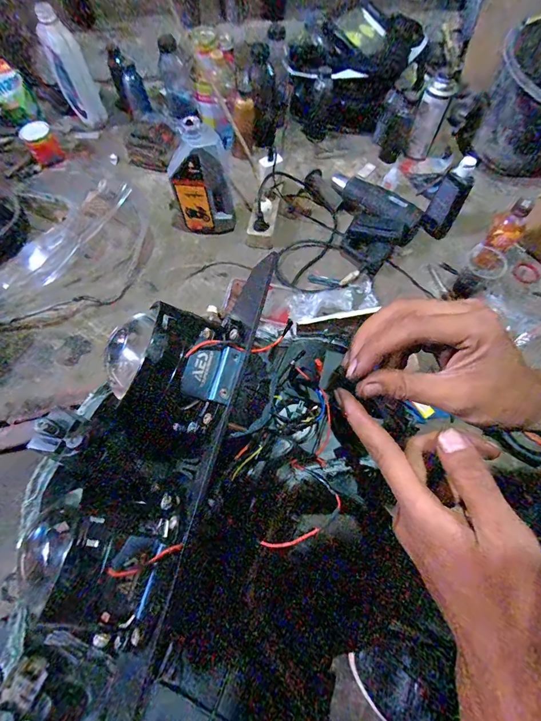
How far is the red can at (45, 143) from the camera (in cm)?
87.2
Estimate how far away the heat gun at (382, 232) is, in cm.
75.8
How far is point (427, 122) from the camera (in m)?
0.791
